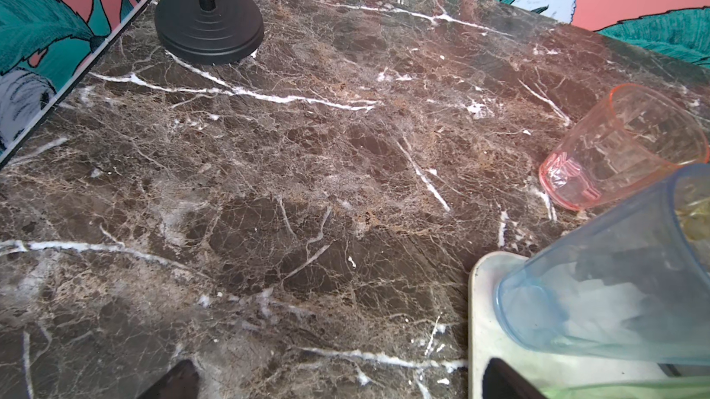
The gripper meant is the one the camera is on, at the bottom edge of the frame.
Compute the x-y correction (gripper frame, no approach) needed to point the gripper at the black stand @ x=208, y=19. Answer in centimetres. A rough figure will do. You'd move 13 cm to the left and 12 cm up.
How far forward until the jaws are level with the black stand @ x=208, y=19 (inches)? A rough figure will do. Roughly 12 in ahead of the tips.
